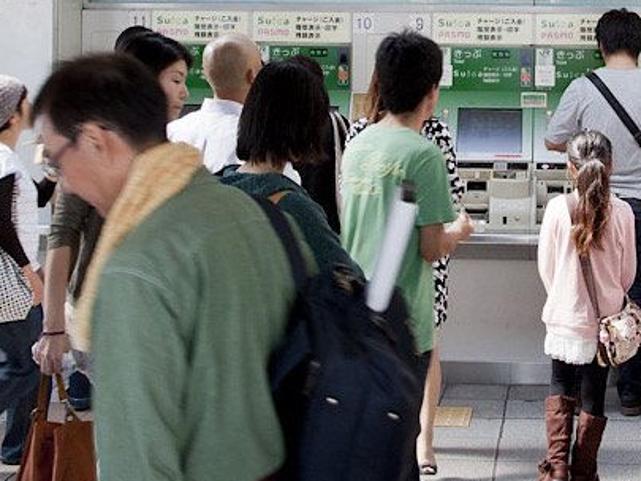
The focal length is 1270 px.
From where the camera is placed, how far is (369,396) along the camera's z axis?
1.85 m

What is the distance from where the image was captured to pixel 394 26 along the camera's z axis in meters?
6.16

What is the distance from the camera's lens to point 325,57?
6.21 meters

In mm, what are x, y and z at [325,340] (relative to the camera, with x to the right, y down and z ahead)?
(8, 148, 1893)

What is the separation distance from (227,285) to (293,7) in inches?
180

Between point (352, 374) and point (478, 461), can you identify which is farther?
point (478, 461)

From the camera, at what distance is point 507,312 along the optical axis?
604 centimetres

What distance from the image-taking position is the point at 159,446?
186 centimetres

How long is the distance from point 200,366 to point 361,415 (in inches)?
9.7

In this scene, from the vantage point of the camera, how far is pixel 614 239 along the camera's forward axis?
14.3 ft

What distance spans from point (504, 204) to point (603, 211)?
1558 millimetres

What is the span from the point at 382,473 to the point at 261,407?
0.68 ft

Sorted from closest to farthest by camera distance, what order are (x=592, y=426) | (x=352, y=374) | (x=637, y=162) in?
(x=352, y=374) < (x=592, y=426) < (x=637, y=162)

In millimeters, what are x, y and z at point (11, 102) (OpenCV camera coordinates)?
(-1055, -481, 4570)

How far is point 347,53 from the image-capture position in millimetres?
6215

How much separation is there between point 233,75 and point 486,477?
186cm

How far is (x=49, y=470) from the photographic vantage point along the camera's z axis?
114 inches

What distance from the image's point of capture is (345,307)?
1.95 metres

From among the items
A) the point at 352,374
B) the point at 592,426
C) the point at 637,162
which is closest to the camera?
the point at 352,374

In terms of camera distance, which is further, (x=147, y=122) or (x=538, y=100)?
(x=538, y=100)

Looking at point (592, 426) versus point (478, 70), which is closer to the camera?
point (592, 426)

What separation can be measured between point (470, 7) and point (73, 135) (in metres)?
4.38

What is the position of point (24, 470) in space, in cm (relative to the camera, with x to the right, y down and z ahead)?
(-64, 50, 291)
